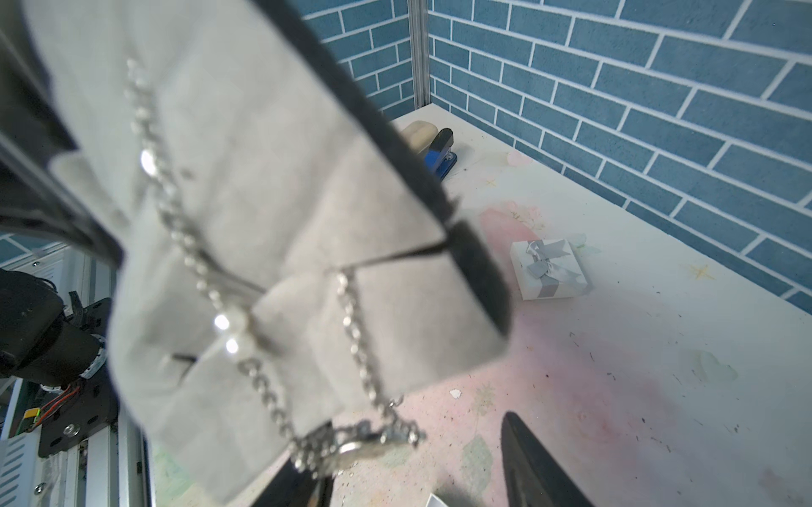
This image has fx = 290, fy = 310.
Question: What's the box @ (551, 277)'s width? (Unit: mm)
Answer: ~81 mm

